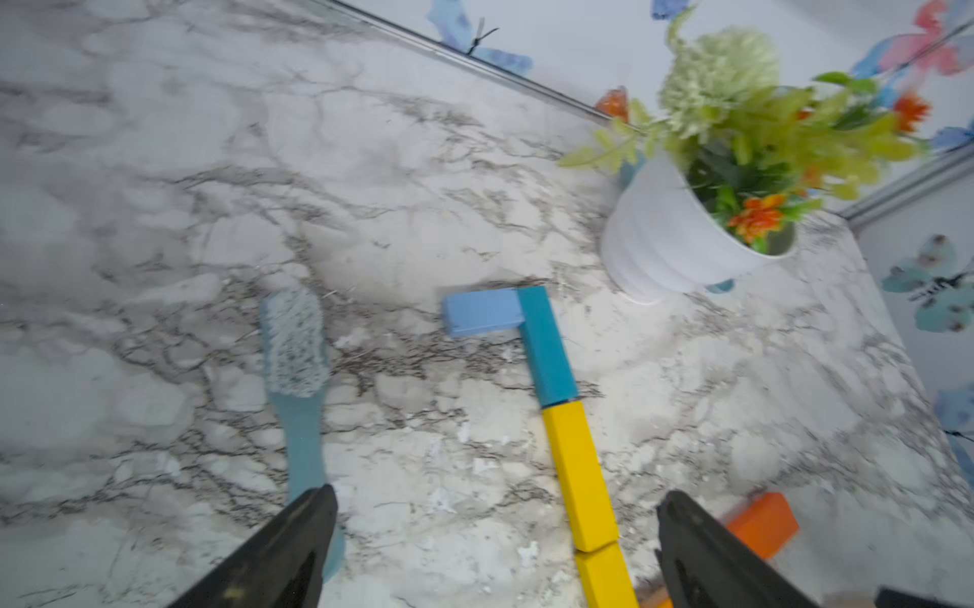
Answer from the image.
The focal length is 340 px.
How far is it, along the gripper's heading, from the fingertips to the white ribbed plant pot @ (658, 247)?
1. 400 millimeters
2. 203 millimeters
3. 103 millimeters
2.

How far must I translate sideways so my jaws align with the white ribbed plant pot @ (658, 247)?
1. 134 millimeters left
2. 134 millimeters right
2.

